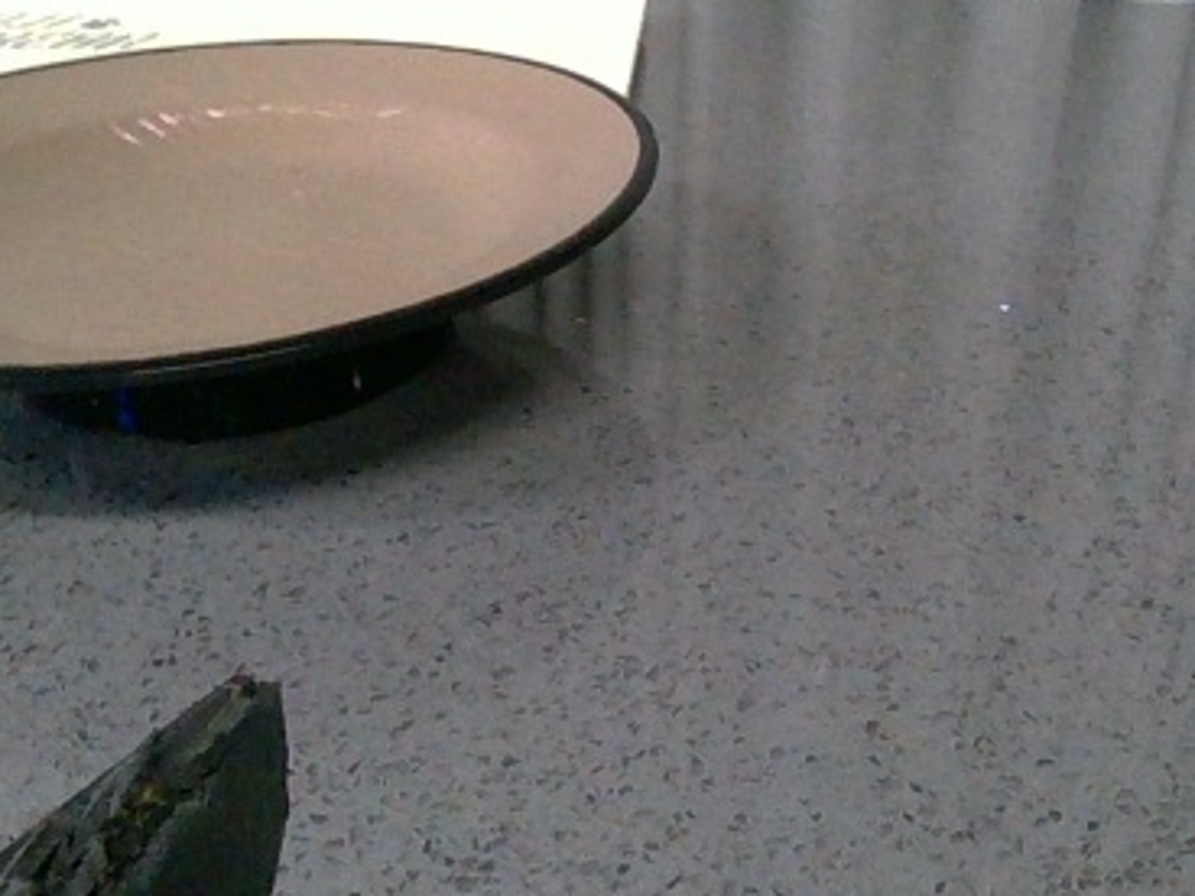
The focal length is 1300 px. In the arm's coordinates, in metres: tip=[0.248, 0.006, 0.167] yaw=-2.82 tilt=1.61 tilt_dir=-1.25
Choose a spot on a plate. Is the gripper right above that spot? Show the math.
Plate: at (170, 202)
Going straight down, the gripper lands: below the picture
Gap right in the picture ≈ -0.159 m
Gap up in the picture ≈ 0.293 m
Picture right, in the arm's axes = (cos(yaw), sin(yaw)) = (cos(-2.82), sin(-2.82)) = (-0.949, -0.316)
Picture up, in the arm's axes = (-sin(yaw), cos(yaw)) = (0.316, -0.949)
Move = gap right × picture right + gap up × picture up = -0.159 × (-0.949, -0.316) + 0.293 × (0.316, -0.949) = (0.243, -0.228) m
Goal = tip + move = (0.248, 0.006) + (0.243, -0.228) = (0.491, -0.222) m
Distance to move = √(0.243² + (-0.228)²) = 0.333 m
Lined up (within 0.02 m)? 0.333 ≥ 0.02, so no
